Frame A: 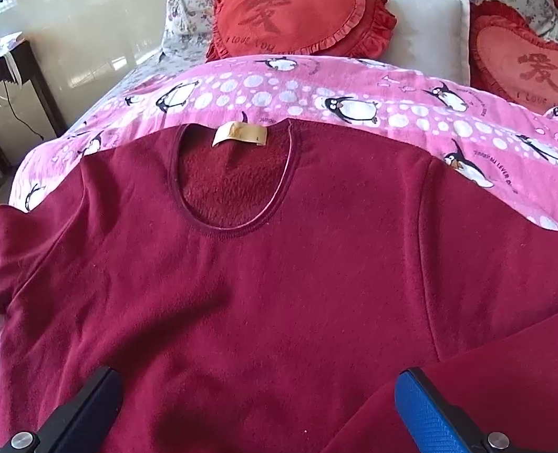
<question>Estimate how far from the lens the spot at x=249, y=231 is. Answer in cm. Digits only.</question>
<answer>23.8</answer>
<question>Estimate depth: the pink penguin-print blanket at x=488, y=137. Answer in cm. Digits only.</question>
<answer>24.3</answer>
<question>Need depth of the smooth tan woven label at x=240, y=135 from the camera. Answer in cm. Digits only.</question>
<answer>26.3</answer>
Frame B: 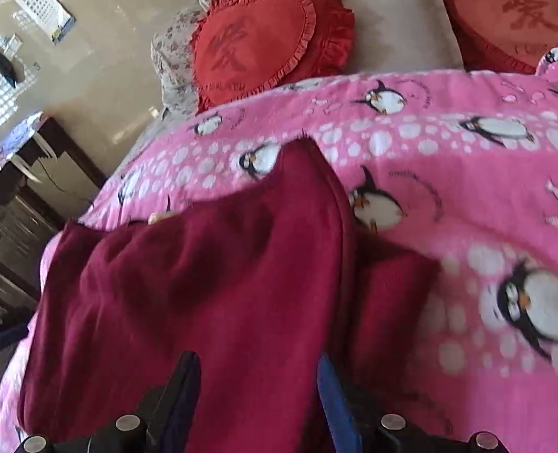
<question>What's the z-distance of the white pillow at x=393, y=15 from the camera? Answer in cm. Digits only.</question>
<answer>49.8</answer>
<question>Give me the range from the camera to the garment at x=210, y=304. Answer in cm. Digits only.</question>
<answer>20.5</answer>
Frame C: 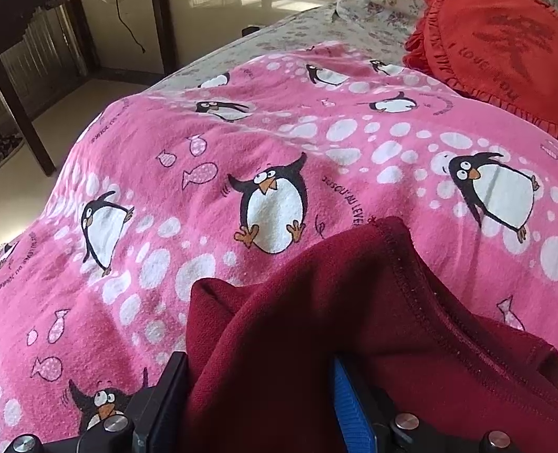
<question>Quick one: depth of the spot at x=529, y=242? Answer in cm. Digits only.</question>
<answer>12.1</answer>
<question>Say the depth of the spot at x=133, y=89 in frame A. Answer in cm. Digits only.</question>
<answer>56.2</answer>
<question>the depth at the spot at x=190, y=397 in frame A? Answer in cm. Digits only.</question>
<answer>16.7</answer>
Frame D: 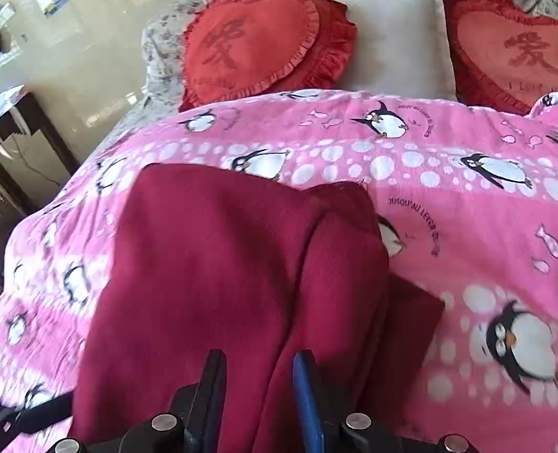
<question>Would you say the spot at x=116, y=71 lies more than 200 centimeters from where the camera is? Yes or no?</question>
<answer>No</answer>
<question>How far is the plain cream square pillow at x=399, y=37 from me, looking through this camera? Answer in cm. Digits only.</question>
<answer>52.1</answer>
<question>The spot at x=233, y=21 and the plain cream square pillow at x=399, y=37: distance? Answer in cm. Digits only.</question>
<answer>33.0</answer>
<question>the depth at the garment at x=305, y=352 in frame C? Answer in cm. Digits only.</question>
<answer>9.3</answer>
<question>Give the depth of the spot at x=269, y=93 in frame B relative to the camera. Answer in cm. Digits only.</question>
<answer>36.1</answer>
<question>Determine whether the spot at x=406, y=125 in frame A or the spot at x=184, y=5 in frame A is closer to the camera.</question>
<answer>spot at x=406, y=125 in frame A</answer>
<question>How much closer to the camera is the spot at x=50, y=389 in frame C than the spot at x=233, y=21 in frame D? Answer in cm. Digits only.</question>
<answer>46.6</answer>
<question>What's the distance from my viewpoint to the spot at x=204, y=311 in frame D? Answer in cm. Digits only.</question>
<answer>14.6</answer>
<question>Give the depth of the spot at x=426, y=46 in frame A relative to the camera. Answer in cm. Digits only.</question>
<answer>55.8</answer>
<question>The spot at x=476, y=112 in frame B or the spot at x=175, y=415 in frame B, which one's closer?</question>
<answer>spot at x=175, y=415 in frame B</answer>
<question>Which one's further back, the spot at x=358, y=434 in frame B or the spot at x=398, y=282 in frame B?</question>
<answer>spot at x=398, y=282 in frame B</answer>
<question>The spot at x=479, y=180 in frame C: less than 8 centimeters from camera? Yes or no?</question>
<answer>No</answer>
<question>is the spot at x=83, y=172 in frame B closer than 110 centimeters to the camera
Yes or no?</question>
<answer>No</answer>
